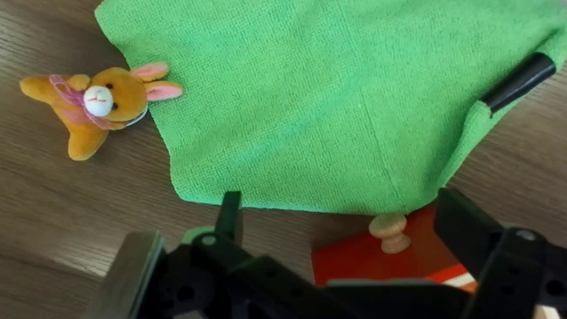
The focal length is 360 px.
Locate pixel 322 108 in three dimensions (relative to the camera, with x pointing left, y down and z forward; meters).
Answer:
(-0.027, -0.035, 0.248)

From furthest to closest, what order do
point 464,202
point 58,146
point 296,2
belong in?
1. point 58,146
2. point 296,2
3. point 464,202

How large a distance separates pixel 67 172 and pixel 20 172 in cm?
3.6

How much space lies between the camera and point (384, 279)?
202mm

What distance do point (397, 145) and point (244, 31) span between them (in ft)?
0.43

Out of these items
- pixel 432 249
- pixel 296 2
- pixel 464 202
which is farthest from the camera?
pixel 296 2

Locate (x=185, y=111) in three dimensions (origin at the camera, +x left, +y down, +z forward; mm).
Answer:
(69, -34, 253)

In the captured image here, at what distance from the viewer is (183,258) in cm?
11.1

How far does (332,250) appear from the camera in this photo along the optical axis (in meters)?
0.27

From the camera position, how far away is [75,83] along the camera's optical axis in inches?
8.67

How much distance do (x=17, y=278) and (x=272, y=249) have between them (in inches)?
8.22

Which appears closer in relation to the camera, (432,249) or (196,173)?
(432,249)

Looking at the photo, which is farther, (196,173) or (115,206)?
(115,206)

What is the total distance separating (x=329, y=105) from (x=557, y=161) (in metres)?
0.17

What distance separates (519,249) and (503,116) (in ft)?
0.60

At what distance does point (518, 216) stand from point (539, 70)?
0.363 feet

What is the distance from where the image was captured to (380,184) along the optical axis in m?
0.26

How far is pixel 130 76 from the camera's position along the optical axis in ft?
0.76

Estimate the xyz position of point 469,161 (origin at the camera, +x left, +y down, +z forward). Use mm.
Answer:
(-137, 2, 265)

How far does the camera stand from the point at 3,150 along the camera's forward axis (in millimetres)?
264

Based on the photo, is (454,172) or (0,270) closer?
(454,172)

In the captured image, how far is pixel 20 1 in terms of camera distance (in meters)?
0.24

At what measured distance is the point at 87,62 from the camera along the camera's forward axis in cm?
25.1
